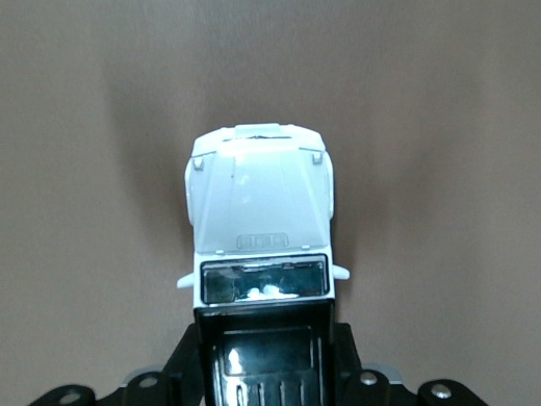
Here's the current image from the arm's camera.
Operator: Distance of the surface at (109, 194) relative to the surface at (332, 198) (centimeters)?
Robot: 8.8
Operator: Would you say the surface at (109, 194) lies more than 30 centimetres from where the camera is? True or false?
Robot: false
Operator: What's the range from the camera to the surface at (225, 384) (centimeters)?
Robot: 13.3
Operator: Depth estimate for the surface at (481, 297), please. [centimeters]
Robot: 17.6
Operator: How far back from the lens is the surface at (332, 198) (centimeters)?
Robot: 14.9
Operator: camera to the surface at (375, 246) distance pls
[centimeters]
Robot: 17.0
